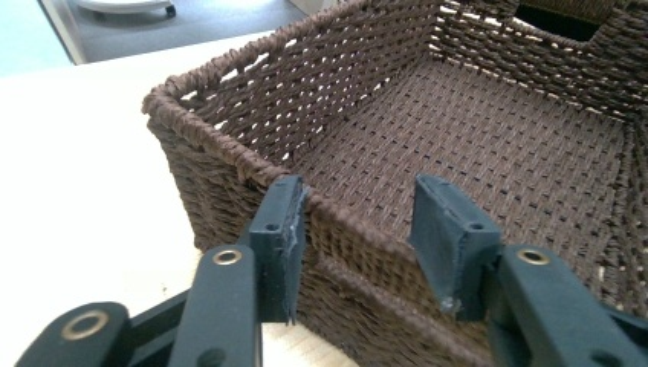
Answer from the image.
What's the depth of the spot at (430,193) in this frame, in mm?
90 millimetres
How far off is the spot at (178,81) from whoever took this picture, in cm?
16.1 centimetres
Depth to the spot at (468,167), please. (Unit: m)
0.296 metres
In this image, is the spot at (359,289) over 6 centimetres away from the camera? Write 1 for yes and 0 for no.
1
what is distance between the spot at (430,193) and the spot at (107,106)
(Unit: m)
0.342 metres
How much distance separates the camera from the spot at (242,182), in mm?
134 millimetres
